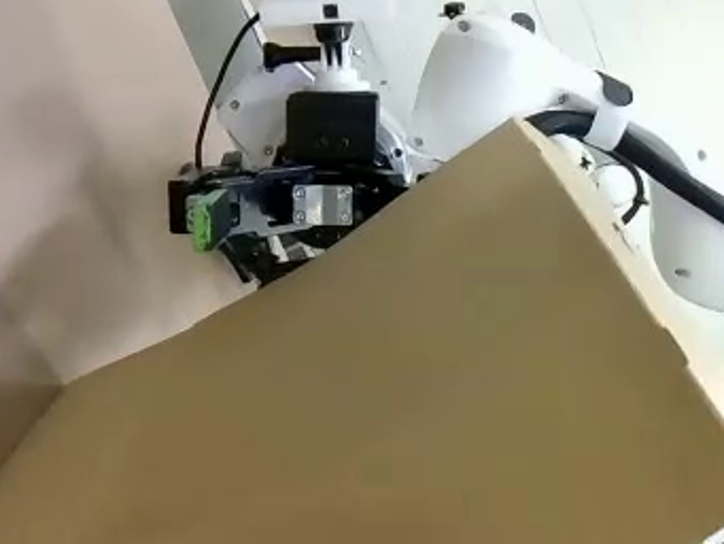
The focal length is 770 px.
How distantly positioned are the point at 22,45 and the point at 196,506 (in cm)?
38.1

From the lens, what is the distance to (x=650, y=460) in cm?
12.8

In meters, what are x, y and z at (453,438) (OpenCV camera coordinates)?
(0.019, 0.035, 0.157)

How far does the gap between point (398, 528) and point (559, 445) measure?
0.116 feet

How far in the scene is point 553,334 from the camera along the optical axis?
17.0 cm

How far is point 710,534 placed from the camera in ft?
0.358

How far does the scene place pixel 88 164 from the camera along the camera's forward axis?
1.623 feet

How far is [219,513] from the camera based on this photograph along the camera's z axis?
0.185 m

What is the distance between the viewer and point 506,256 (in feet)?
0.691

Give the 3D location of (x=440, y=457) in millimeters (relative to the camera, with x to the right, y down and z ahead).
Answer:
(16, 38, 154)

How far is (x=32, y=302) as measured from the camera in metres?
0.382

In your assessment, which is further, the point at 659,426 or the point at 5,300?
the point at 5,300

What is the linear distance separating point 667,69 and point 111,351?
313.2cm

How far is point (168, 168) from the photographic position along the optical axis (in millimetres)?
623

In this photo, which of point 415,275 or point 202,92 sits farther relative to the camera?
point 202,92

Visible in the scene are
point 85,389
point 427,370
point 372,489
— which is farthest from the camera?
point 85,389

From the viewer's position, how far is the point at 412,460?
16.0 centimetres

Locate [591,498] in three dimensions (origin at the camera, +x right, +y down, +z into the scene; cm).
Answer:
(4.0, 4.0, 12.7)

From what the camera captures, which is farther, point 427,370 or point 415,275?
point 415,275

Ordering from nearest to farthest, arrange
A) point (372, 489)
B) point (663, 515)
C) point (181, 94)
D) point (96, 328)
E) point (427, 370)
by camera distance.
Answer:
1. point (663, 515)
2. point (372, 489)
3. point (427, 370)
4. point (96, 328)
5. point (181, 94)

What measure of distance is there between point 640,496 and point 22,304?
1.102 feet

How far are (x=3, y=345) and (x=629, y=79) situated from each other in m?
3.156

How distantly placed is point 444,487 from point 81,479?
0.161 meters
